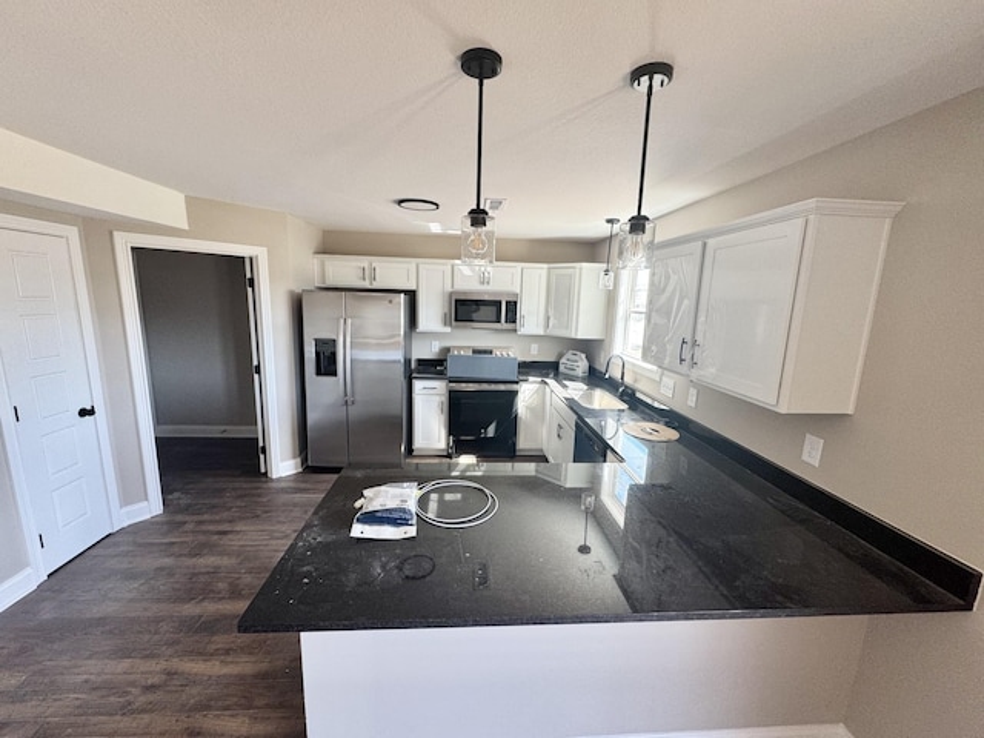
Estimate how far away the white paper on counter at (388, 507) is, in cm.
143.8
